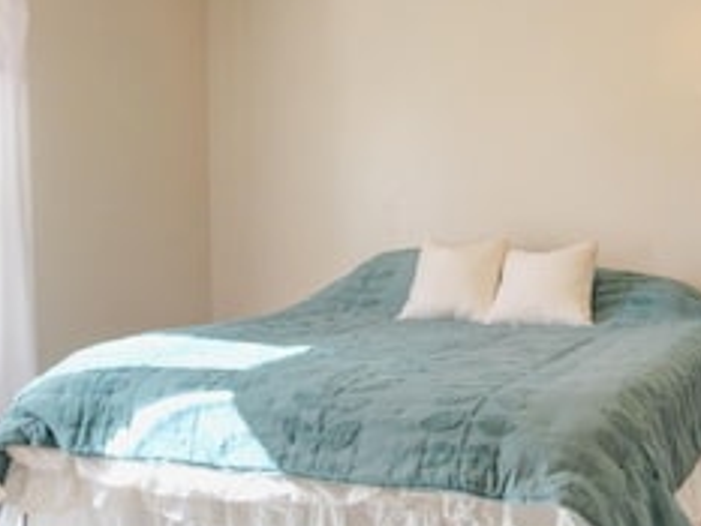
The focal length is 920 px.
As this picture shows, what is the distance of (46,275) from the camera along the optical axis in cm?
417

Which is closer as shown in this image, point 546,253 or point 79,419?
point 79,419

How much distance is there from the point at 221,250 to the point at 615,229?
7.12 feet

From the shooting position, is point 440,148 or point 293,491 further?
point 440,148

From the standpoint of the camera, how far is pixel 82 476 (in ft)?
8.72

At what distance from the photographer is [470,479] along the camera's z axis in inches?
80.0

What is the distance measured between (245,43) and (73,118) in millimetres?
1023

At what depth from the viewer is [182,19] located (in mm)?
4823

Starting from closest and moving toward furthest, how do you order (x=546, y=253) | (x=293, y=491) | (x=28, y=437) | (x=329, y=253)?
(x=293, y=491), (x=28, y=437), (x=546, y=253), (x=329, y=253)

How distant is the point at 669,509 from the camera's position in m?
2.01

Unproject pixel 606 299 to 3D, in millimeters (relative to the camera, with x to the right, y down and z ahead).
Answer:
(1022, 143, 3537)

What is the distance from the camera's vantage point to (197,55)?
4916mm

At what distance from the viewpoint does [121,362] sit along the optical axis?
9.07ft

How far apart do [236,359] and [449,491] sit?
916mm

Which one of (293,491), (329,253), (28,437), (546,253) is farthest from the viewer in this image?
(329,253)

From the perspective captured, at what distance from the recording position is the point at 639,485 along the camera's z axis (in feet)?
6.41

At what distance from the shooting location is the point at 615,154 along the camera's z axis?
12.4 ft

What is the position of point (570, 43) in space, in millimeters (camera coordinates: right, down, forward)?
(961, -954, 3869)

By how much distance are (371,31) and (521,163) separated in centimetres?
102

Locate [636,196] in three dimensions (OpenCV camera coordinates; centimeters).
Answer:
(121, -28, 374)

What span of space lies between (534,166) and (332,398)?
2046 mm

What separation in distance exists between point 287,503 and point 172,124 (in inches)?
113

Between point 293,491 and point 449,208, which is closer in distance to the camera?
point 293,491
